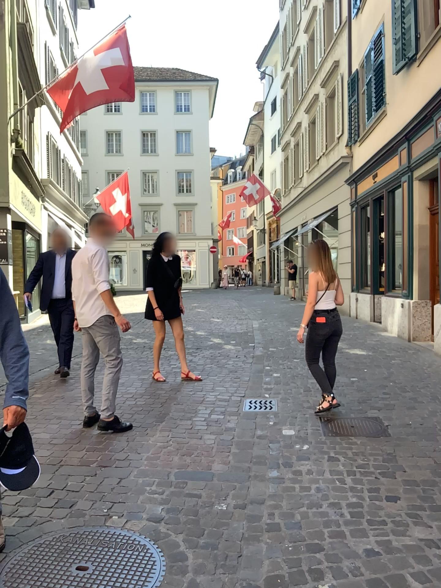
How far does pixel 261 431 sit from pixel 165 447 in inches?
31.9

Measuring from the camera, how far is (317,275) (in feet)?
14.4

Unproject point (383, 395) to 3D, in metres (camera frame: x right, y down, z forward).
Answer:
(1.56, 0.99, 4.75)

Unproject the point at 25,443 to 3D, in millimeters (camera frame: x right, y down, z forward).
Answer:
(-732, 564, 1839)

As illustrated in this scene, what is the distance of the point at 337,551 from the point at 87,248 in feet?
9.07

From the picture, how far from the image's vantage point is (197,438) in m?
3.77

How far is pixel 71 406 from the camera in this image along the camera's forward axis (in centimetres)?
460

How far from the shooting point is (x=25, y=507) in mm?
2707

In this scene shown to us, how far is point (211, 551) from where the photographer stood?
7.58 ft

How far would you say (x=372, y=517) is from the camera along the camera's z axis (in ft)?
8.43

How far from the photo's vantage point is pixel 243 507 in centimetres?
272

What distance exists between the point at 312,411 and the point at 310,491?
162cm

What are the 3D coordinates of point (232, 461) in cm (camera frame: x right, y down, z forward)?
(7, 115, 335)

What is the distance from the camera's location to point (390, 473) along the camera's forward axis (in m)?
3.10

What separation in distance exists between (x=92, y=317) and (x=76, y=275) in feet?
1.17

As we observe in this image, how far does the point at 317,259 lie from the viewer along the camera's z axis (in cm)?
435

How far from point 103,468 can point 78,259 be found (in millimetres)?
1610

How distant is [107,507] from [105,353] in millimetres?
1484
